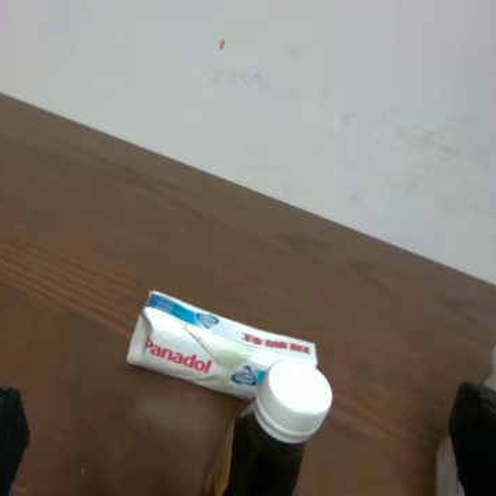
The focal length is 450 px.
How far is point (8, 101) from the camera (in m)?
0.664
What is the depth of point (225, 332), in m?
0.302
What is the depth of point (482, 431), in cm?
8.3
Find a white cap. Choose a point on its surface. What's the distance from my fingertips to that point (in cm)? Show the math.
Where the fingertips would meet: at (223, 407), depth: about 9.5 cm
White cap: at (294, 400), depth: about 18.3 cm
Forward = object depth - fingertip depth = 18.3 - 9.5 = 8.8 cm
Right of the fingertips: about 2.8 cm
Down from the fingertips: about 2.8 cm
Total distance = sqrt(forward^2 + right^2 + down^2) = sqrt(8.8^2 + 2.8^2 + 2.8^2) = 9.6 cm
